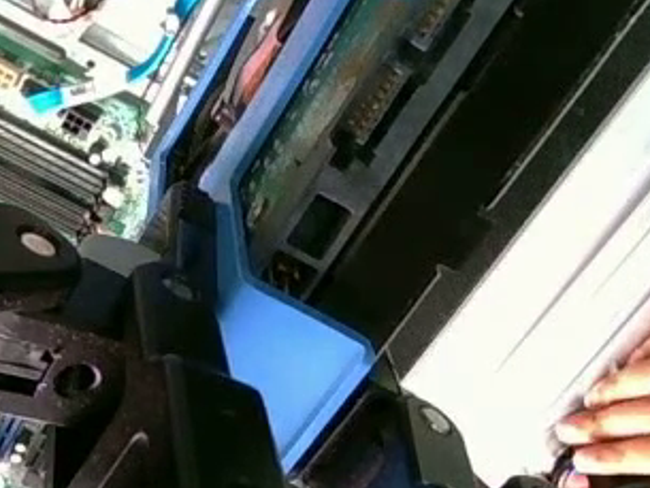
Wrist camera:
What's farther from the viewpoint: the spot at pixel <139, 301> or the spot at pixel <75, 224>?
the spot at pixel <75, 224>
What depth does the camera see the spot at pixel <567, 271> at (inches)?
17.8 in
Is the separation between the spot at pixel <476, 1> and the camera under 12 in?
yes
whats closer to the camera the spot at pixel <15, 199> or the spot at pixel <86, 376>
the spot at pixel <86, 376>
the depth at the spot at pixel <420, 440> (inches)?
4.8 in
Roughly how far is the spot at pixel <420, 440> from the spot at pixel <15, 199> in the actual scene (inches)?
12.1 in
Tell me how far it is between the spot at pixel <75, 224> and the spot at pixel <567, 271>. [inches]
9.8 in
